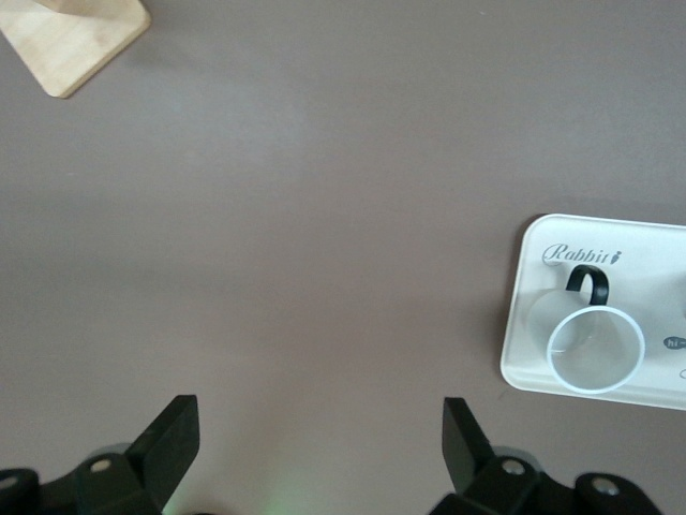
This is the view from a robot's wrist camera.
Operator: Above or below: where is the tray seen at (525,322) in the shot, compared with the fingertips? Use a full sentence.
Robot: In the shot, the tray seen at (525,322) is above the fingertips.
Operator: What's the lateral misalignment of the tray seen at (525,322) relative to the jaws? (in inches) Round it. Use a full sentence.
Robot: Relative to the jaws, the side-to-side position of the tray seen at (525,322) is 9 in right.
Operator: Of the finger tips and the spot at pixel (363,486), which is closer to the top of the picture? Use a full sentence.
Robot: The finger tips are closer to the top edge than the spot at pixel (363,486).
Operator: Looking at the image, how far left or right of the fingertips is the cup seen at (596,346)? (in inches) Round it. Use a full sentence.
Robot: In the left-right direction, the cup seen at (596,346) is displaced from the claw by 12 in right.
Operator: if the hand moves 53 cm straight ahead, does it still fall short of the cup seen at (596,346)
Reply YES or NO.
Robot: NO
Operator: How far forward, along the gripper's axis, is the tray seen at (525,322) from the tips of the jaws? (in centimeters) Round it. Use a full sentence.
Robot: Ignoring sideways offset, the tray seen at (525,322) is ahead of the fingertips along the gripper's pointing direction by 34 cm.
